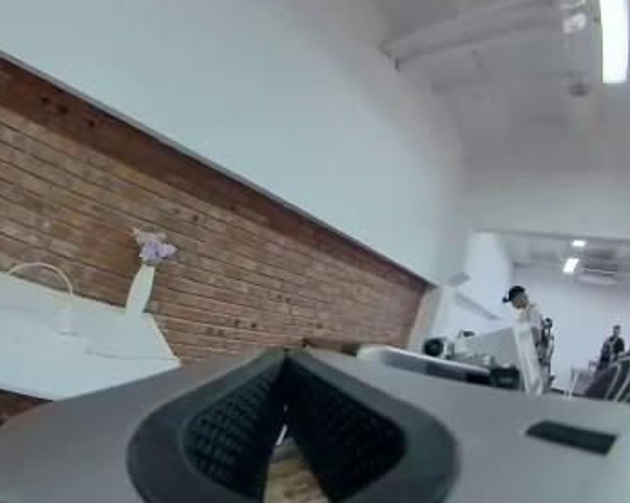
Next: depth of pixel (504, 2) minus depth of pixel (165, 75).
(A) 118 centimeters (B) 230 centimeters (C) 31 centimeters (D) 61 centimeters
(C) 31 centimeters
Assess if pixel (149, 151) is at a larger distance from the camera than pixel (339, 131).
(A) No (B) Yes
(A) No
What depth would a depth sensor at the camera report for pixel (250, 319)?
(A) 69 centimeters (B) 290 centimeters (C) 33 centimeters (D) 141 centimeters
(D) 141 centimeters
